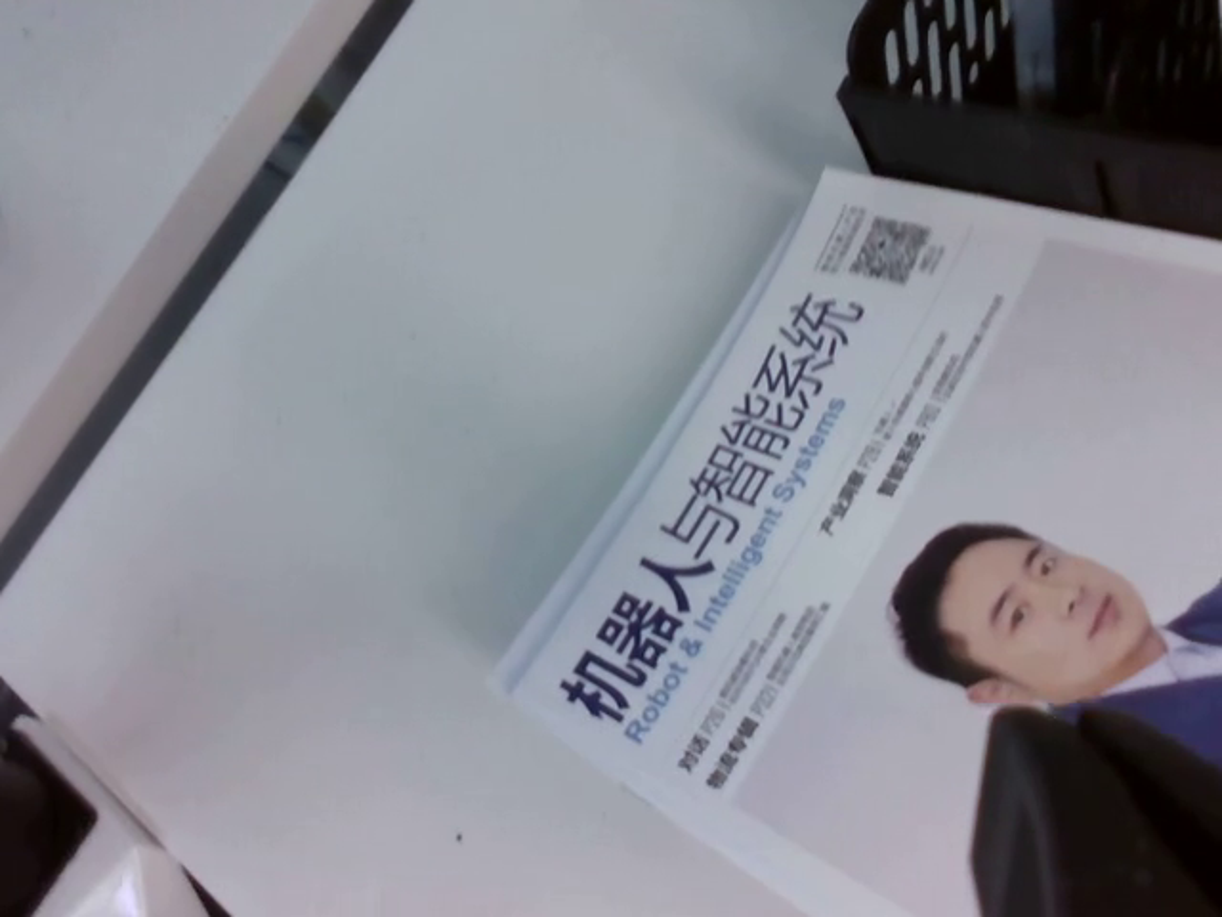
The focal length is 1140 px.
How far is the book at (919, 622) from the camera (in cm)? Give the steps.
Real size ≈ 22.8 cm
Edges: (754, 875), (1175, 235)
Size in pixels = √((1175 - 754)² + (875 - 235)²) = 766 px
Depth = focal length × real size / size in pixels = 1140 × 22.8 / 766 = 33.9 cm
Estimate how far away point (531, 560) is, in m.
0.47
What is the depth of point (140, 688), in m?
0.54
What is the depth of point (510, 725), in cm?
43.7
